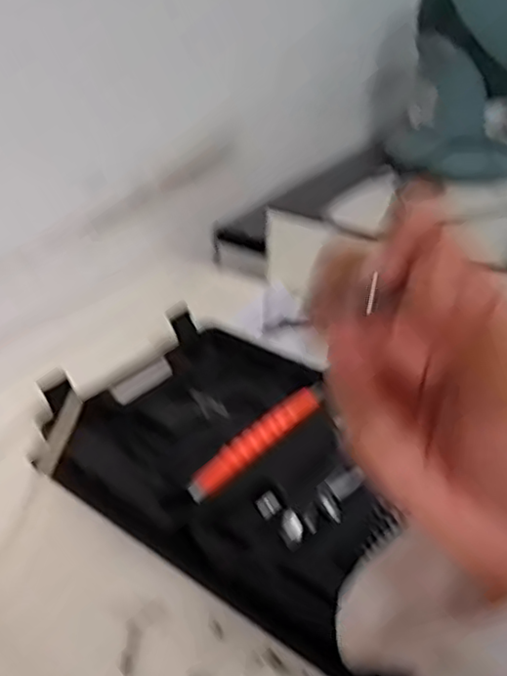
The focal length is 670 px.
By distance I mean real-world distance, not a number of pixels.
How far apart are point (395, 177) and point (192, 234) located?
13.45 inches

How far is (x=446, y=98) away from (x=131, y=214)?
563 millimetres

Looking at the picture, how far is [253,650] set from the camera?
1.321 ft

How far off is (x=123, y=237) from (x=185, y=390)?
27.0 centimetres

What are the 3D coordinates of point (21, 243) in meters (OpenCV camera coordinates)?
(-0.253, -0.102, 0.734)

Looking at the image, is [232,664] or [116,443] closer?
[232,664]

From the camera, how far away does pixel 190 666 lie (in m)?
0.394

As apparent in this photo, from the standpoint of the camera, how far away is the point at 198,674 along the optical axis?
0.390m

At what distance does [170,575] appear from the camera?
45.0cm

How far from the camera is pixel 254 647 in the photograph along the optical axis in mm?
404

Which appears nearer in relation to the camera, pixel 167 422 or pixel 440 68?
pixel 167 422

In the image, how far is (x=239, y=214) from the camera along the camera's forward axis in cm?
96.0

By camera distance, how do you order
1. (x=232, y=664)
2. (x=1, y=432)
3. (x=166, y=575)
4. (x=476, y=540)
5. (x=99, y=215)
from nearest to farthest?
(x=476, y=540) < (x=232, y=664) < (x=166, y=575) < (x=1, y=432) < (x=99, y=215)

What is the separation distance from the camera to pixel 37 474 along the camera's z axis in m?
0.538

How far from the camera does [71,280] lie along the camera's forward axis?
0.744 m

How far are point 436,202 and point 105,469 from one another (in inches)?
29.32

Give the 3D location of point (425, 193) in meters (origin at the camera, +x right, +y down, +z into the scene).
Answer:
(0.262, -0.219, 1.053)

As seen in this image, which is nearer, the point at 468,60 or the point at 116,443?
the point at 116,443

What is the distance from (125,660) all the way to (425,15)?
995 mm

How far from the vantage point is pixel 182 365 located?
616 millimetres

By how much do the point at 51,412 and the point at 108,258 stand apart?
27.5 centimetres

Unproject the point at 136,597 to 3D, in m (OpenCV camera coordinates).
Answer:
(-0.079, 0.175, 0.440)

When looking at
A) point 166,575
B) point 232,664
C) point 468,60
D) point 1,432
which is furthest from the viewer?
point 468,60
